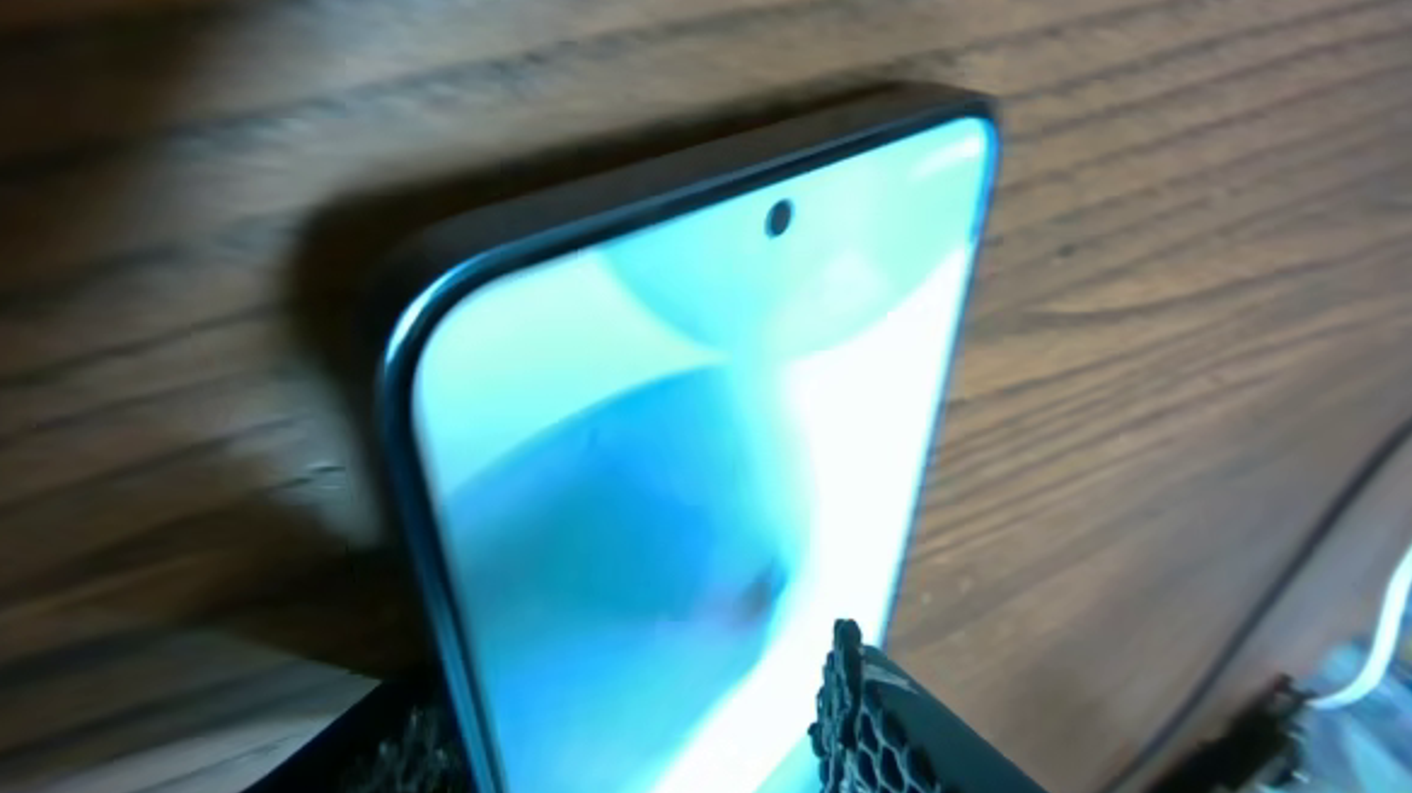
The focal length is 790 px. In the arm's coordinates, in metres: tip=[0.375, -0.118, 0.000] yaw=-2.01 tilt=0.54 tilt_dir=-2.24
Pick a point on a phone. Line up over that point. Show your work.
Phone: at (673, 334)
Going straight down, the gripper lands at: (642, 667)
Gap right in the picture ≈ 0.004 m
Gap up in the picture ≈ 0.045 m
Picture right, in the arm's axes = (cos(yaw), sin(yaw)) = (cos(-2.01), sin(-2.01)) = (-0.425, -0.905)
Picture up, in the arm's axes = (-sin(yaw), cos(yaw)) = (0.905, -0.425)
Move = gap right * picture right + gap up * picture up = 0.004 * (-0.425, -0.905) + 0.045 * (0.905, -0.425) = (0.039, -0.023) m
Target = tip + move = (0.375, -0.118) + (0.039, -0.023) = (0.414, -0.141) m
Distance to move = sqrt(0.039^2 + (-0.023)^2) = 0.045 m
Lined up before the move (within 0.02 m)? 0.045 >= 0.02, so no
